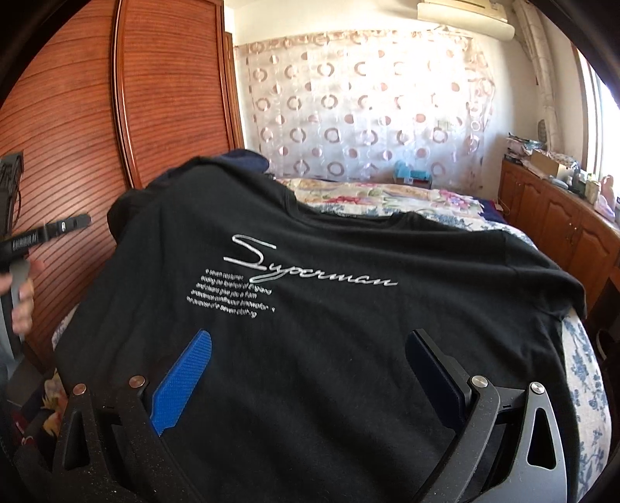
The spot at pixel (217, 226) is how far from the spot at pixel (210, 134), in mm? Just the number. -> 993
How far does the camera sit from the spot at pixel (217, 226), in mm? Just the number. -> 327
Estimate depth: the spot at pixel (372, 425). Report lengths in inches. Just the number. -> 5.5
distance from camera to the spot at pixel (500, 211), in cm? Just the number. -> 146.4
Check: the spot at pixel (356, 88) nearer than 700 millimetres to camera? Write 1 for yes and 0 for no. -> 0
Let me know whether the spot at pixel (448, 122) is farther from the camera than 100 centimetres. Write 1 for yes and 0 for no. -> 1
